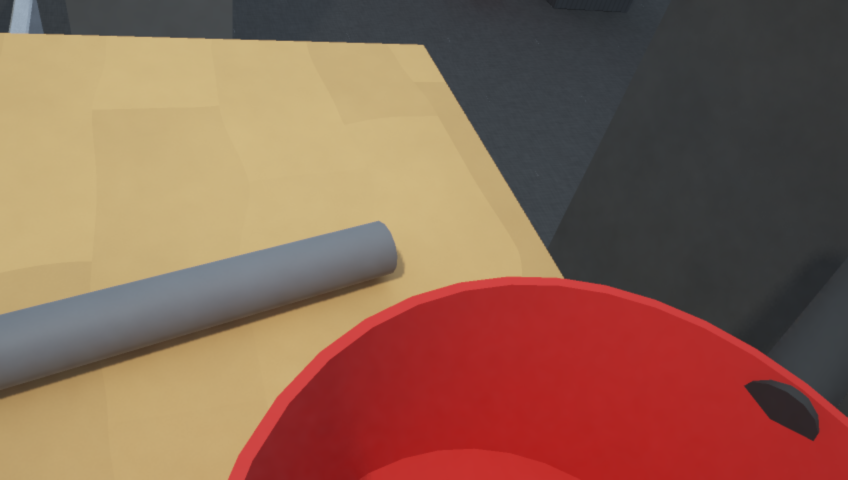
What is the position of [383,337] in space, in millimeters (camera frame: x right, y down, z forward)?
(-10, 25, 163)

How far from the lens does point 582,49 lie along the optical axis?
235.4cm

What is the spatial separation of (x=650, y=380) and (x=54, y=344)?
0.637ft

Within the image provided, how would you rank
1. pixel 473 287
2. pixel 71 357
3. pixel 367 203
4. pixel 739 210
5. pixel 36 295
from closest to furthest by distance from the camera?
pixel 473 287 < pixel 71 357 < pixel 36 295 < pixel 367 203 < pixel 739 210

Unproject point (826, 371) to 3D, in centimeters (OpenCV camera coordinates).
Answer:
(11.0, 3.6, 17.7)

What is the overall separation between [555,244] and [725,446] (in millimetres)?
515

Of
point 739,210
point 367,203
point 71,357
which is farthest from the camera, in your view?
point 739,210

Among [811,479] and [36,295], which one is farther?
[36,295]

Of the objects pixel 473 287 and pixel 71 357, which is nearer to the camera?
pixel 473 287

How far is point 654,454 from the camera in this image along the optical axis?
21.5 cm

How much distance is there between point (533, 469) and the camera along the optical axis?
0.240 m

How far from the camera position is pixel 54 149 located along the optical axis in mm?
309

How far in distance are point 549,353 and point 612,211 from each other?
1.433 ft

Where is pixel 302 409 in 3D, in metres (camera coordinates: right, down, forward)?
(-0.028, 0.039, 0.147)

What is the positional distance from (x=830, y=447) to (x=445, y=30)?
7.220ft

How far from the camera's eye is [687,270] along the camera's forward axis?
528mm

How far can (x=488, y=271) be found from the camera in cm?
31.4

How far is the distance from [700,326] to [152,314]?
182 millimetres

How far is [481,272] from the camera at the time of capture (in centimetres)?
31.2

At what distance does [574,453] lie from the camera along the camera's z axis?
0.764 feet

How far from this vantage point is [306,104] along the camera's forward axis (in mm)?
379

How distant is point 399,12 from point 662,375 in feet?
7.294

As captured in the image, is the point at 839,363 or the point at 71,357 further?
the point at 71,357
